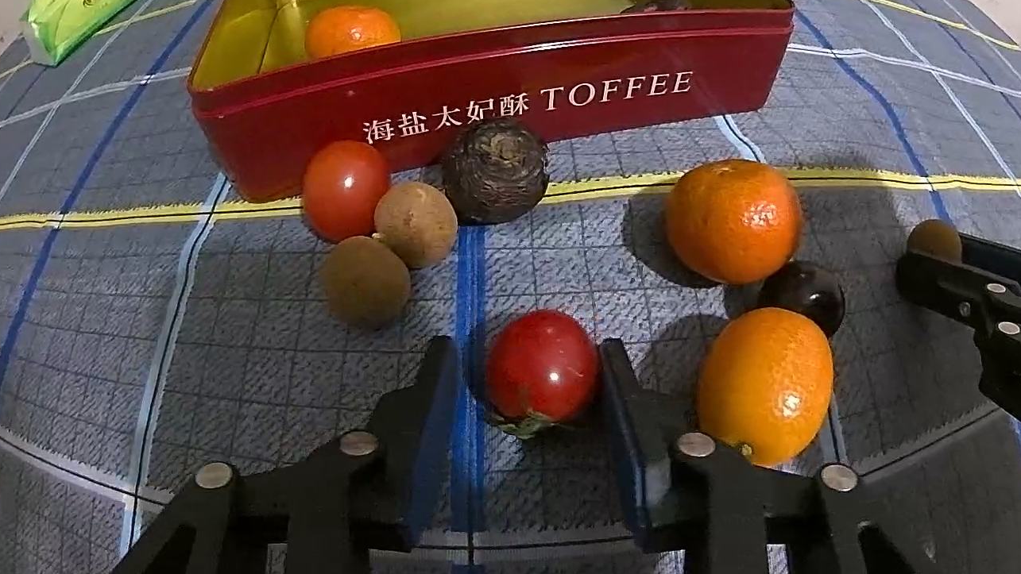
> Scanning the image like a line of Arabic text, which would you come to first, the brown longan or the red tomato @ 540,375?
The brown longan.
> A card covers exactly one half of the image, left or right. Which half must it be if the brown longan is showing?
Left.
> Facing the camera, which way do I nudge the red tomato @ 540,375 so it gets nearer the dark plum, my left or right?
Left.
